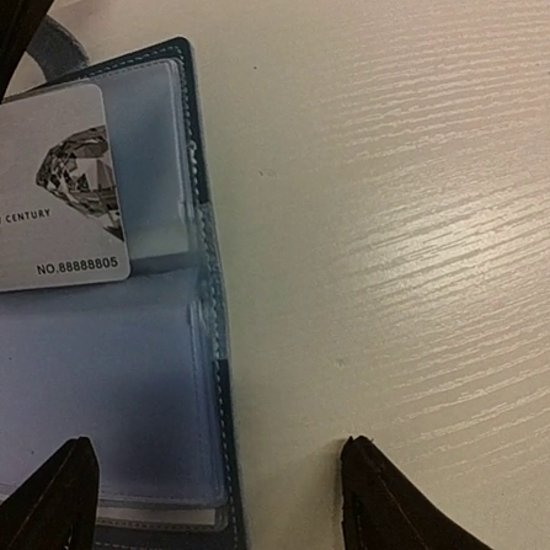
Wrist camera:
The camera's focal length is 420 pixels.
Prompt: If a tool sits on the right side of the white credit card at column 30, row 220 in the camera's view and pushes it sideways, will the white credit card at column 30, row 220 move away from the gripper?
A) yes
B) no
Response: A

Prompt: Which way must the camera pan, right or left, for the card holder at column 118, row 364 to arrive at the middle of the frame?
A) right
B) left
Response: B

